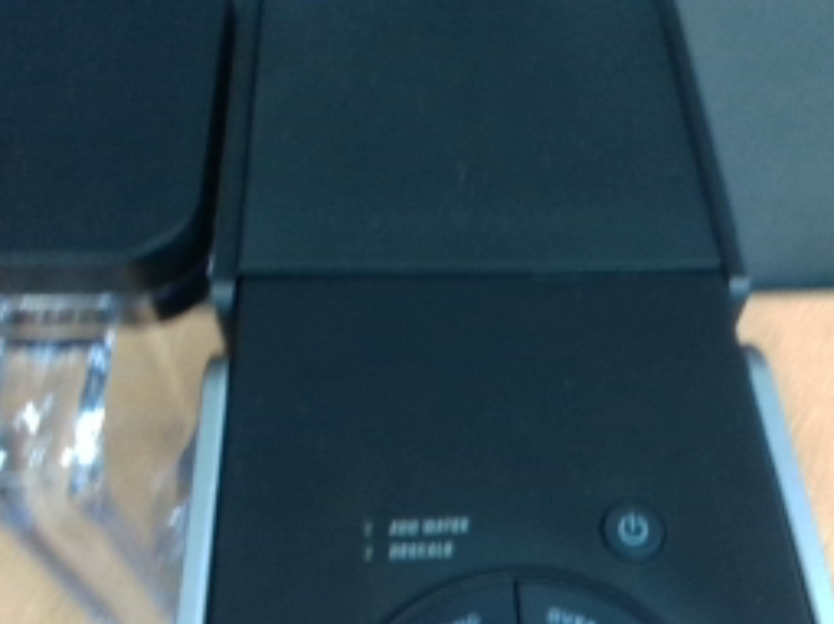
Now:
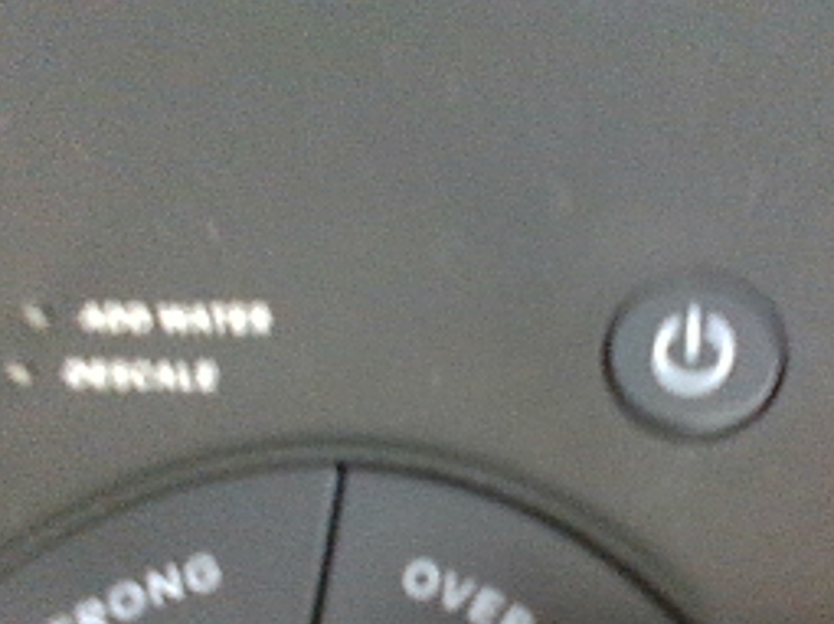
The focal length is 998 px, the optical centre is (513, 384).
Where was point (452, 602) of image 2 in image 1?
[567, 621]
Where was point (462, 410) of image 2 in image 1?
[554, 555]
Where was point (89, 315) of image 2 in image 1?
[393, 526]
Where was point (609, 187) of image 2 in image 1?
[592, 466]
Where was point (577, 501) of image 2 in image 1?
[602, 585]
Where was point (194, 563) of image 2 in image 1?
[470, 615]
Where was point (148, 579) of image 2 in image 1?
[454, 623]
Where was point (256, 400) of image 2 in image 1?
[473, 556]
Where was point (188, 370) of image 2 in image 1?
[441, 547]
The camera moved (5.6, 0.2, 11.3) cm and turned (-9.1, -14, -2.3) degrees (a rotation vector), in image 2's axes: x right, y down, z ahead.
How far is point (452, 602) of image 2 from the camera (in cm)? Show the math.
In image 1: (567, 621)
Lens distortion: small
Corrected for the turn = (567, 621) rotated by (9.1, 14, 2.3) degrees = (809, 471)
Parallax in x = 809 - 452 = 357 px
Pixels from centre = 809 - 513 = 296 px
Depth = (focal length × move right - pixels from centre × move ahead) / parallax = (998 × 5.6 - 296 × 11.3) / 357 = (5588.8 - 3344.8) / 357 = 2244 / 357 = 6.3 cm
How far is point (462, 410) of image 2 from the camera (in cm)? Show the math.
In image 1: (554, 555)
Lens distortion: small
Corrected for the turn = (554, 555) rotated by (9.1, 14, 2.3) degrees = (800, 404)
Parallax in x = 800 - 462 = 338 px
Pixels from centre = 800 - 513 = 287 px
Depth = (focal length × move right - pixels from centre × move ahead) / parallax = (998 × 5.6 - 287 × 11.3) / 338 = (5588.8 - 3243.1) / 338 = 2345.7 / 338 = 6.9 cm
